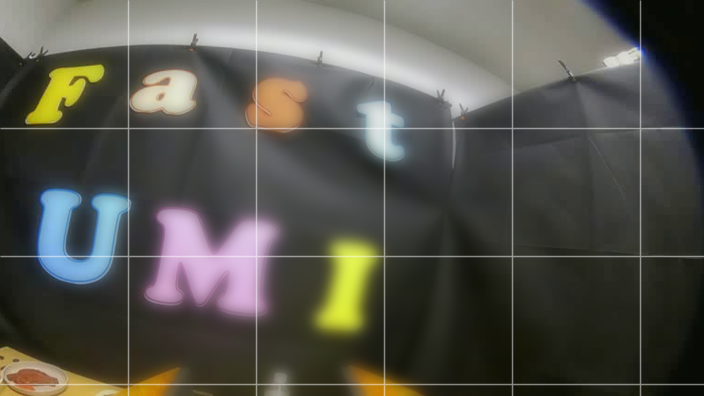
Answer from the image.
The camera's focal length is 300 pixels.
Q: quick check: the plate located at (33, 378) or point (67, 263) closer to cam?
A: plate located at (33, 378)
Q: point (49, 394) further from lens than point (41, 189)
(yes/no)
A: No.
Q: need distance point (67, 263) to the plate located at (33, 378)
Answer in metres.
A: 0.435
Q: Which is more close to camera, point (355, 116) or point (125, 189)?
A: point (125, 189)
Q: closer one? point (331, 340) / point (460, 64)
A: point (331, 340)
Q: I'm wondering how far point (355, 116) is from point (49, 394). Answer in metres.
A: 1.410
